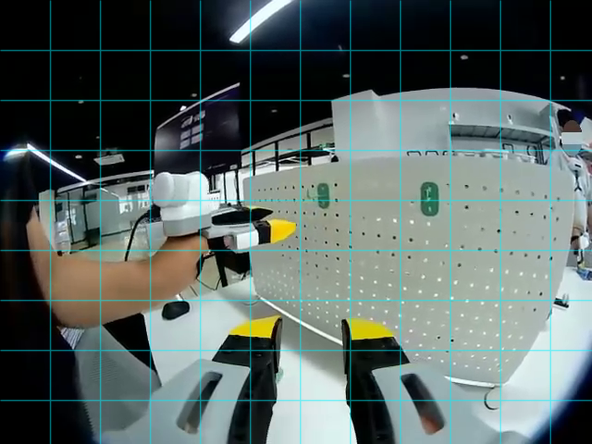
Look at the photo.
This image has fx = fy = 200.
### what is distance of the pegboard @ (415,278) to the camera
around 25.0 cm

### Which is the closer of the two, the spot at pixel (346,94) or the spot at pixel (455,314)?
the spot at pixel (455,314)

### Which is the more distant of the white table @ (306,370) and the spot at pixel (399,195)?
the white table @ (306,370)

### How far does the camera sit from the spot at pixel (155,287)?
around 16.6 cm

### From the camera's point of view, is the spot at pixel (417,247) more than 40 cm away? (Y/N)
N

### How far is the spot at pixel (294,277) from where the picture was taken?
around 43.9 cm

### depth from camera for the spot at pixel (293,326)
around 44.6 cm

